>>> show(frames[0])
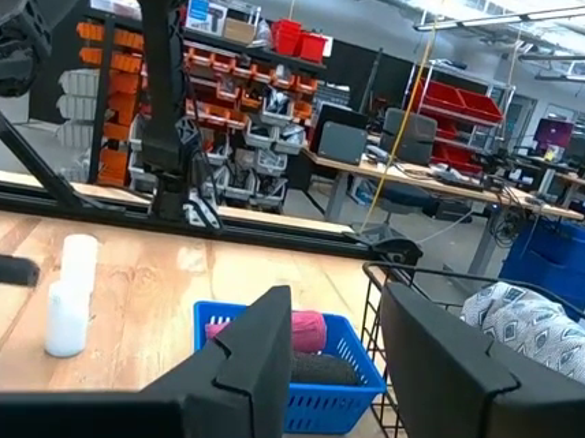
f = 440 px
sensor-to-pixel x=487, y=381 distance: 0.06m
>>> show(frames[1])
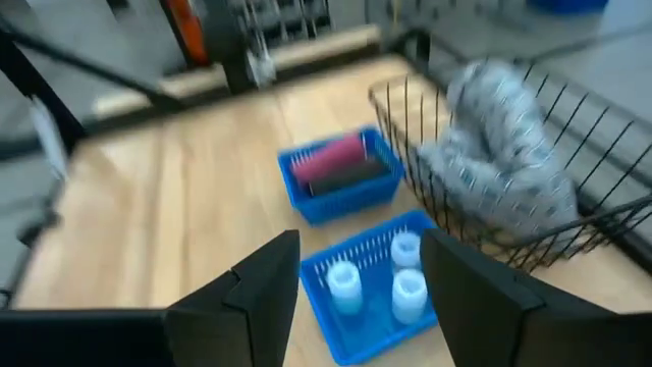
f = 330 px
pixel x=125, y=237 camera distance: 0.49m
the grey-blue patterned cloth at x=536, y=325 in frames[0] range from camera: 0.37m
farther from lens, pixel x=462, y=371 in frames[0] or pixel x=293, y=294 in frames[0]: Pixel x=293, y=294 in frames[0]
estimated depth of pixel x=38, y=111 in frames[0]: 3.63m
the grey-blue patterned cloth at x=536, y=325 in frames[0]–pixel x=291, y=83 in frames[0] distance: 2.02m
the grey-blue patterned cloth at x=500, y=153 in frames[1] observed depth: 0.33m
